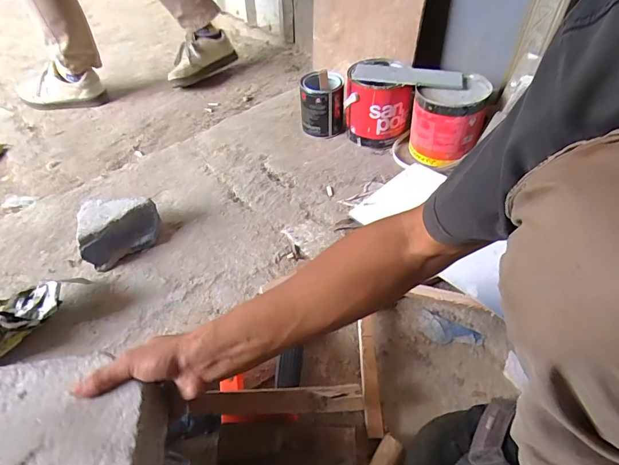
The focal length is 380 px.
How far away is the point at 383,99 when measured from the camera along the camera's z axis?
0.86 metres

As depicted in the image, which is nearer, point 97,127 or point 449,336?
point 449,336

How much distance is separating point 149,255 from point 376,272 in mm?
500

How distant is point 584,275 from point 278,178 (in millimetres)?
762

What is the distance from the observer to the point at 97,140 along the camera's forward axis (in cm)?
107.2

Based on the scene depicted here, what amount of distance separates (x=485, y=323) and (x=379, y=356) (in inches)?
7.16

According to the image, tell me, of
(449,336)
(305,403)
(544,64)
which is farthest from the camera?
(449,336)

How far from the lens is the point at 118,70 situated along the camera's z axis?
131.6cm

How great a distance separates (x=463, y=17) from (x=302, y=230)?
2.209 ft

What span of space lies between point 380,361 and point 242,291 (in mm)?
259

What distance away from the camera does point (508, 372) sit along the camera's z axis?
0.56 m

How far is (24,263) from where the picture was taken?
719mm

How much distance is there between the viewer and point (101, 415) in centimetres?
36.6

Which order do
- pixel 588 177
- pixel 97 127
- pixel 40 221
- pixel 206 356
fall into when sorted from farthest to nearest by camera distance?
pixel 97 127, pixel 40 221, pixel 206 356, pixel 588 177

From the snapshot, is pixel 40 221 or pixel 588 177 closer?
pixel 588 177

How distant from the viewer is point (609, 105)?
21.5cm

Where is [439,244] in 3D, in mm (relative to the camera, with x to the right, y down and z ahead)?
(123, 12, 366)

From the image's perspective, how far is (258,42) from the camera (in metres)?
1.64

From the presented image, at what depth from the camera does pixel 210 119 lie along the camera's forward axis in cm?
113.0

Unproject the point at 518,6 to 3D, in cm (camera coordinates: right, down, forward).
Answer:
(50.4, -54.4, 92.9)

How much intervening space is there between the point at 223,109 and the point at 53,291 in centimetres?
76.1

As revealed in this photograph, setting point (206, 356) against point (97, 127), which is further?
point (97, 127)

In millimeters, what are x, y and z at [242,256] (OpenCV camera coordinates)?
(-125, 45, 720)
